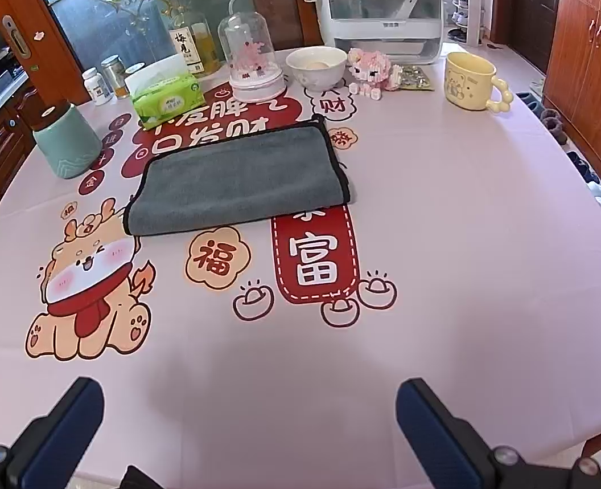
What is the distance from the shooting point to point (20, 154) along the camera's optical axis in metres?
1.345

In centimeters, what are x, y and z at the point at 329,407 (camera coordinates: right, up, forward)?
(3.0, -14.7, 29.4)

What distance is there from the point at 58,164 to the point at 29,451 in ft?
2.124

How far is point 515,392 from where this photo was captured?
27.7 centimetres

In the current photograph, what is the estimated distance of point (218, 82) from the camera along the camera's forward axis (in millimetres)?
699

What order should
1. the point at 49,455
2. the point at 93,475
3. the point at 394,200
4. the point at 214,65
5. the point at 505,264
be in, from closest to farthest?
the point at 49,455
the point at 93,475
the point at 505,264
the point at 394,200
the point at 214,65

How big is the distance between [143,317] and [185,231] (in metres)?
0.128

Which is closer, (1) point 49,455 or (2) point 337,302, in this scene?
(1) point 49,455

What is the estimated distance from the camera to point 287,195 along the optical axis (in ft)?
1.412

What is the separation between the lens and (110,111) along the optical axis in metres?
0.717

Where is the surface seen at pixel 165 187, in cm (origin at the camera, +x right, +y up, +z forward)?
(-19.5, 8.7, 47.8)

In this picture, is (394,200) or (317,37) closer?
(394,200)

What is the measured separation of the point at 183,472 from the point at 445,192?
44.8 cm

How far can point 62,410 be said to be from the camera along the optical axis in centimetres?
7.2

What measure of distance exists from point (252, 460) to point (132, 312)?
222 mm

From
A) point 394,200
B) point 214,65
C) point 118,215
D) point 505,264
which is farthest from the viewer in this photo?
point 214,65

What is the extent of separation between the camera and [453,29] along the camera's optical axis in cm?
270.2

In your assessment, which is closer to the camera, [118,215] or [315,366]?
[315,366]

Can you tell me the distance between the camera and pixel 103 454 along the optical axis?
27.1 centimetres

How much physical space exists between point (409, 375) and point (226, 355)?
7.22 inches

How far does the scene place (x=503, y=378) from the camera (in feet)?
0.945

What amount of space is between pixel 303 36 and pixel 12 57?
193.5cm

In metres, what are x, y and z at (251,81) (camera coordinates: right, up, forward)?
(-0.082, 0.304, 0.592)
